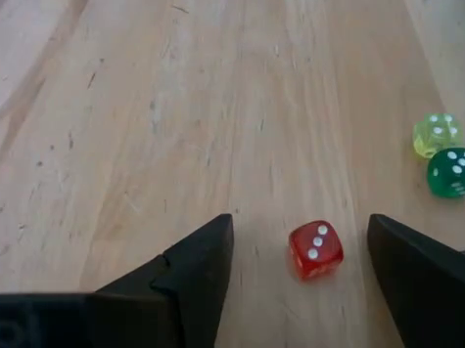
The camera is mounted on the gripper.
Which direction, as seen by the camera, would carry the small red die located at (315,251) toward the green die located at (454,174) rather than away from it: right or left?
Right.
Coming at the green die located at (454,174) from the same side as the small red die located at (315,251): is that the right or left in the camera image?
Left.
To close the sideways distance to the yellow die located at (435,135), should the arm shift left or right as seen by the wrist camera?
Right.
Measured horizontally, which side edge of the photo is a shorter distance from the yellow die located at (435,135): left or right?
Right.
